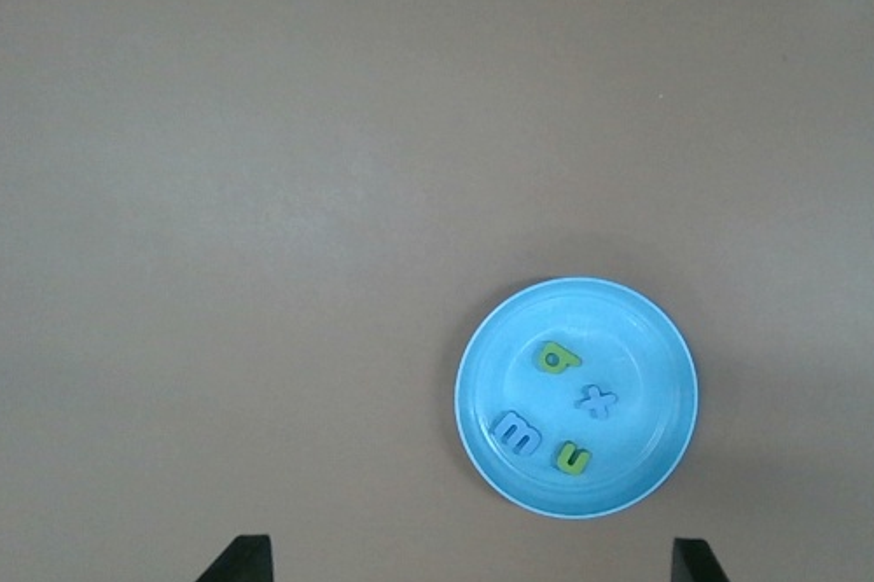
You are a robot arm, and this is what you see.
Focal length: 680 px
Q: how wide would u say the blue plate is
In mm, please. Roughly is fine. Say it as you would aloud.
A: one hundred ninety-eight millimetres
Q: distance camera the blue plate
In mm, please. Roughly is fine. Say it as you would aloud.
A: five hundred seventy-three millimetres
